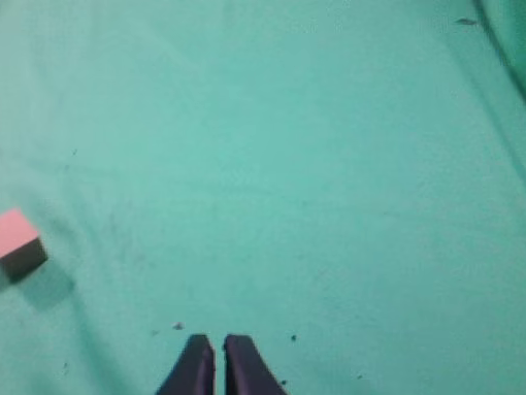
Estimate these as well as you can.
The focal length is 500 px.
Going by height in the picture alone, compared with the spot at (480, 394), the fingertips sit higher.
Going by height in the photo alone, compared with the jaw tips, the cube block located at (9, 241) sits higher.
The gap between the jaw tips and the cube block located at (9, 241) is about 23.9 cm.
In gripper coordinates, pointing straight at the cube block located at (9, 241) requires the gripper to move down.
